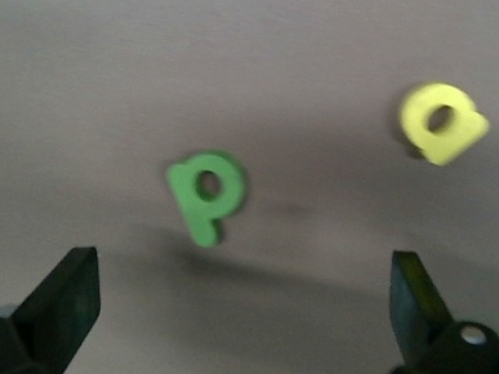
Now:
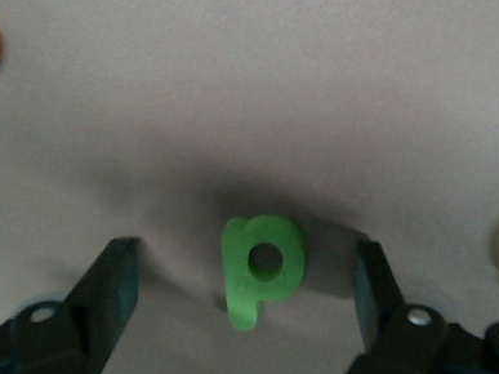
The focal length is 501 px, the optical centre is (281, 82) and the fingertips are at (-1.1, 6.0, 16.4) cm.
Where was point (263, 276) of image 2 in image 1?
[210, 198]
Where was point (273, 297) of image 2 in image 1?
[223, 213]
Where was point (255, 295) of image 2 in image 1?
[208, 215]
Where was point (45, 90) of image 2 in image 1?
[10, 105]
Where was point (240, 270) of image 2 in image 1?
[190, 198]
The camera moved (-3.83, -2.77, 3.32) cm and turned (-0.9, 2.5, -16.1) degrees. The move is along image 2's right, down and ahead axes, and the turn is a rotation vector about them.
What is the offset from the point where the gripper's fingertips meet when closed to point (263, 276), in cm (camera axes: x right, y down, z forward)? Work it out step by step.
Match in image 1: (210, 198)
Lens distortion: small
With the camera's turn undone = (210, 198) rotated by (0.9, -2.5, 16.1) degrees = (160, 163)
Disparity in y = 163 - 276 = -113 px
Pixels from centre = 163 - 82 = 81 px
Depth = (focal length * move down - pixels from centre * move ahead) / disparity = (501 * (-2.77) - 81 * 3.32) / (-113) = (-1387.77 - 268.92) / (-113) = -1656.69 / (-113) = 14.7 cm
Right of the camera = (x - centre x) * depth / focal length = (263 - 281) * 14.7 / 501 = -0.5 cm
Down from the camera = (y - centre y) * depth / focal length = (276 - 82) * 14.7 / 501 = 5.7 cm
Offset = (right, down, depth) - fingertips = (-0.5, 5.7, 14.7) - (-1.1, 6.0, 16.4) = (0.6, -0.3, -1.7) cm
If I closed now, would that point be between the fingertips? yes
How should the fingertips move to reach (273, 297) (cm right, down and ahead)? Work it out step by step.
Match in image 1: (223, 213)
Lens distortion: small
With the camera's turn undone = (223, 213) rotated by (0.9, -2.5, 16.1) degrees = (168, 181)
Disparity in y = 181 - 297 = -116 px
Pixels from centre = 181 - 82 = 99 px
Depth = (focal length * move down - pixels from centre * move ahead) / disparity = (501 * (-2.77) - 99 * 3.32) / (-116) = (-1387.77 - 328.68) / (-116) = -1716.45 / (-116) = 14.8 cm
Right of the camera = (x - centre x) * depth / focal length = (273 - 281) * 14.8 / 501 = -0.2 cm
Down from the camera = (y - centre y) * depth / focal length = (297 - 82) * 14.8 / 501 = 6.4 cm
Offset = (right, down, depth) - fingertips = (-0.2, 6.4, 14.8) - (-1.1, 6.0, 16.4) = (0.9, 0.4, -1.6) cm
If I closed now, would that point be between the fingertips? yes
